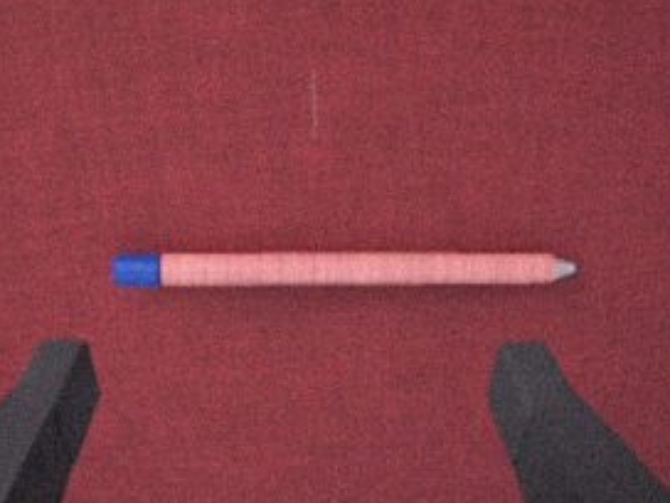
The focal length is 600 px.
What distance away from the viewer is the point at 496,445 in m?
0.209

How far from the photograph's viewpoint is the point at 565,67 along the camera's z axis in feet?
0.483

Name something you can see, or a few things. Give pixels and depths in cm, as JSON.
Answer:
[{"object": "pen", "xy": [333, 269], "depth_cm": 15.7}]

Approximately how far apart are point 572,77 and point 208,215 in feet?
0.345

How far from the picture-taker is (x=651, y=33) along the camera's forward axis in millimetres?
145

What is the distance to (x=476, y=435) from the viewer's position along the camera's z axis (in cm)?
20.5

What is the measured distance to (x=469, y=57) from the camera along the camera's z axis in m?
0.144

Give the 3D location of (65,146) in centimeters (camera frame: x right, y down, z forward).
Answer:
(-6.9, -2.7, 14.0)

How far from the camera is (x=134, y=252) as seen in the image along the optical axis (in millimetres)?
156

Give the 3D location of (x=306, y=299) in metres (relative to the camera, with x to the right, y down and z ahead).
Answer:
(-0.008, 0.014, 0.170)

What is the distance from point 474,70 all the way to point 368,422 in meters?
0.118

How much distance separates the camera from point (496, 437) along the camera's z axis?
0.678 ft

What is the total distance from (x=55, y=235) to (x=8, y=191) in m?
0.018

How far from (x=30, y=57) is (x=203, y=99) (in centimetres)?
4.6

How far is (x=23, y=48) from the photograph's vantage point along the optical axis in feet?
0.418
